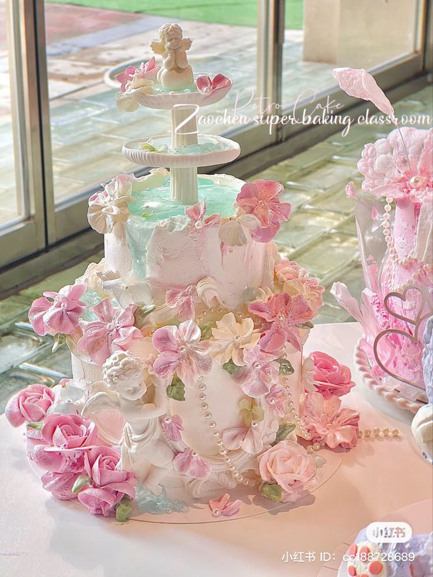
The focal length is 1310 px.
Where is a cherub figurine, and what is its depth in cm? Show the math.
Position in the image: (135, 416)
Edge pixels: (112, 354), (159, 494)
Apparent size = sqrt((159 - 112)**2 + (494 - 354)**2) = 148 px
Physical size ~ 12.8 cm
Distance = focal length * physical size / apparent size = 1310 * 12.8 / 148 = 113.3 cm
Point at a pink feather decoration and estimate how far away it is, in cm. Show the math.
Position in the image: (363, 88)
Edge pixels: (334, 68), (396, 120)
Apparent size = sqrt((396 - 334)**2 + (120 - 68)**2) = 81 px
Physical size ~ 7.3 cm
Distance = focal length * physical size / apparent size = 1310 * 7.3 / 81 = 118.1 cm
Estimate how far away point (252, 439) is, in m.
1.159
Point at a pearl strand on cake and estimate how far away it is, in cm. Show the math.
Position in the image: (219, 439)
Edge pixels: (197, 379), (246, 486)
Apparent size = sqrt((246 - 197)**2 + (486 - 379)**2) = 118 px
Physical size ~ 10.4 cm
Distance = focal length * physical size / apparent size = 1310 * 10.4 / 118 = 115.5 cm
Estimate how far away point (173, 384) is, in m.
1.129
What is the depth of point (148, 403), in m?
1.132
